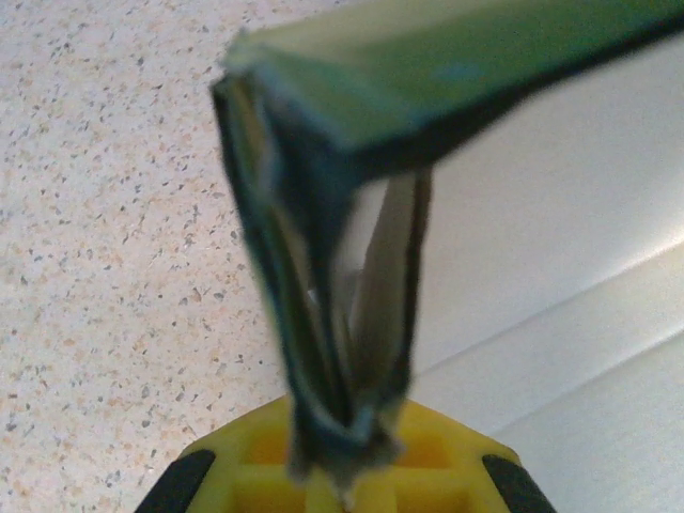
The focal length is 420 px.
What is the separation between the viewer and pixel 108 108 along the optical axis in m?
0.19

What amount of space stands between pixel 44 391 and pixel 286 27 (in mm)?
189

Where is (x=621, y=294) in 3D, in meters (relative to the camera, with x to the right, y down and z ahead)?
(0.106, 0.015, 0.156)

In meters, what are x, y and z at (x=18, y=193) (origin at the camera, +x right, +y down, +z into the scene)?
(-0.142, -0.027, 0.181)

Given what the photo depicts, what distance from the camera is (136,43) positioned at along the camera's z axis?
0.638ft

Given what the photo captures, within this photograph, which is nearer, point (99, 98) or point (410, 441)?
point (410, 441)

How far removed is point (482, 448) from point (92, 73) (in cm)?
22.1

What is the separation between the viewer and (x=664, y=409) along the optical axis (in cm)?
15.6

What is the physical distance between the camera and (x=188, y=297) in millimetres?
170

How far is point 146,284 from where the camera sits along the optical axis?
0.564ft

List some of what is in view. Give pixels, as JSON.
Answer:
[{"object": "box", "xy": [428, 64]}]

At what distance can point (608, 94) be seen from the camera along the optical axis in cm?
16.7

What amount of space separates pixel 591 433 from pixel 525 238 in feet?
0.25

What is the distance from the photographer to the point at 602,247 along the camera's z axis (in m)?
0.16

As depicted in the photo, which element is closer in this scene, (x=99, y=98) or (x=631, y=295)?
(x=631, y=295)

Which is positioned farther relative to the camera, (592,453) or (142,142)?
(142,142)

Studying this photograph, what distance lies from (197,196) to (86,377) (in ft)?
0.28

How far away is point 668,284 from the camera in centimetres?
15.9
